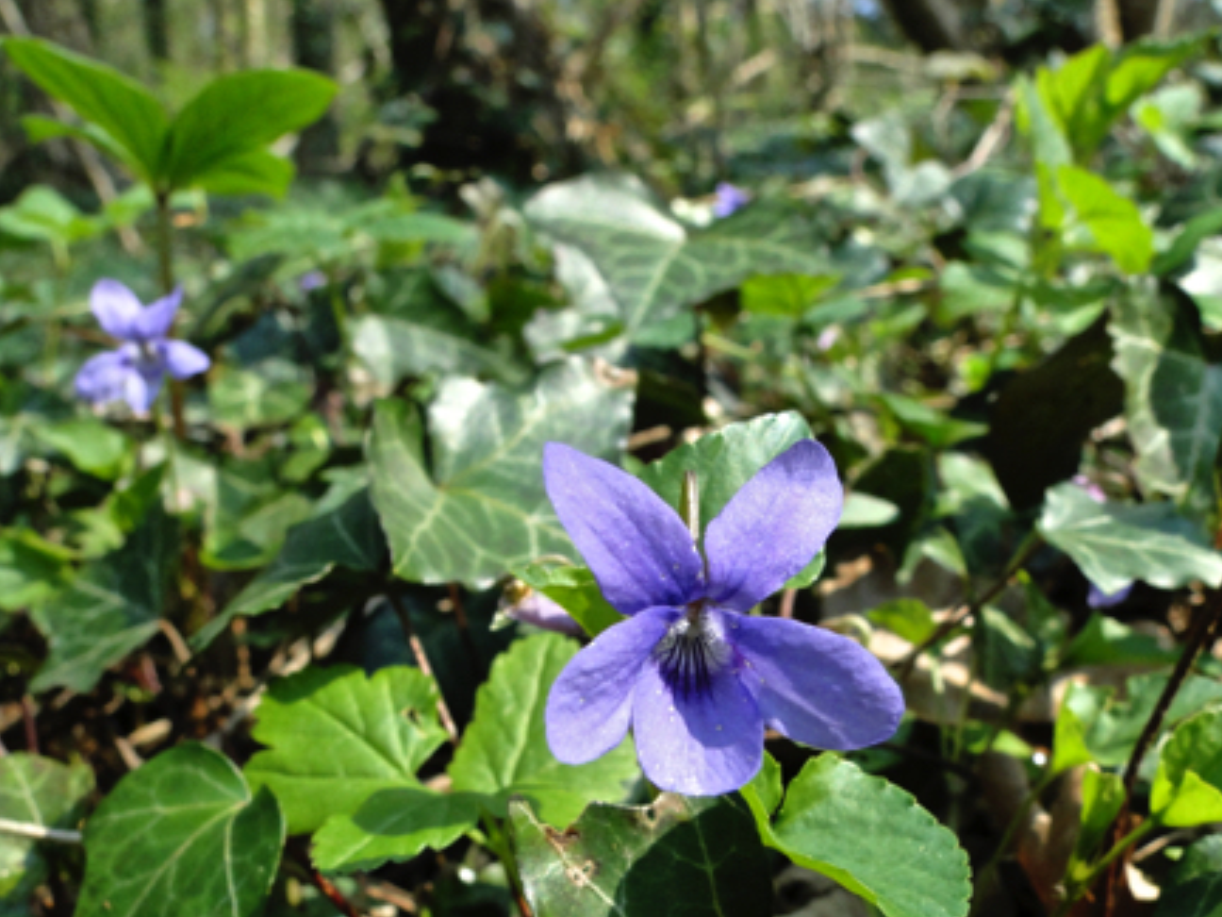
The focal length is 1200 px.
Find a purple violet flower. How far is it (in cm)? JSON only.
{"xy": [708, 629], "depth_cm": 8.2}
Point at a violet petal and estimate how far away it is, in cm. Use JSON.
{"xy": [816, 683], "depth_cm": 7.8}
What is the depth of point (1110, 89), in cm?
19.0
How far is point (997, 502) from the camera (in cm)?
15.6
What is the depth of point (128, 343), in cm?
17.0
